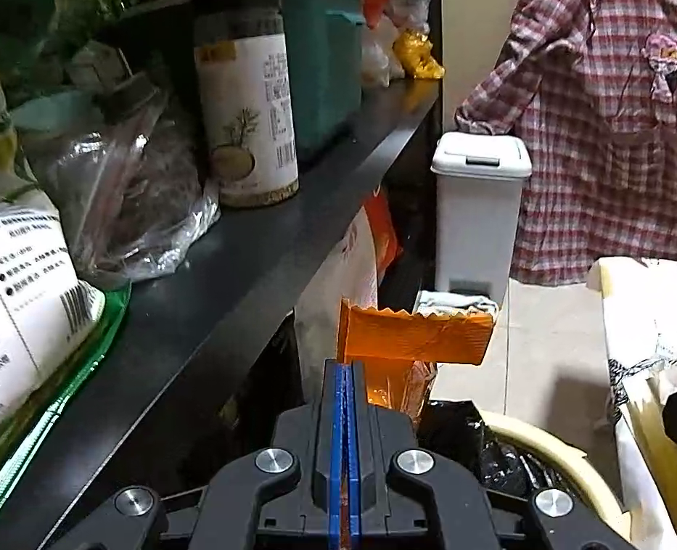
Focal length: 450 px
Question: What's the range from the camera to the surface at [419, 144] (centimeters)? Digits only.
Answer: 99.6

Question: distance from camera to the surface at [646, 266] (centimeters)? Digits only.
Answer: 47.9

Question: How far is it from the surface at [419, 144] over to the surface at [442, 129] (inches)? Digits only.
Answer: 2.9

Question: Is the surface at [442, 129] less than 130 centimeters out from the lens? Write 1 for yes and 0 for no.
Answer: 1

